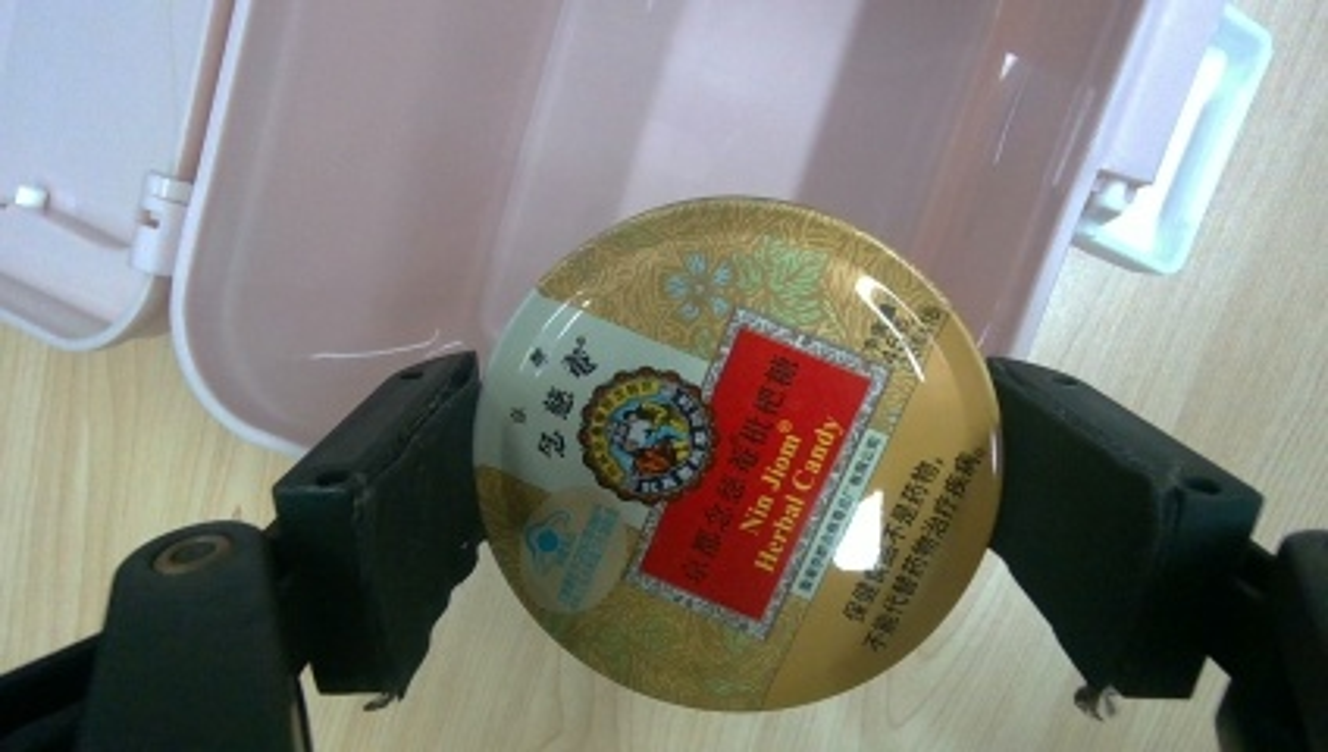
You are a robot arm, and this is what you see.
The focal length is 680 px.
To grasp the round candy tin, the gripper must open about 67 millimetres.
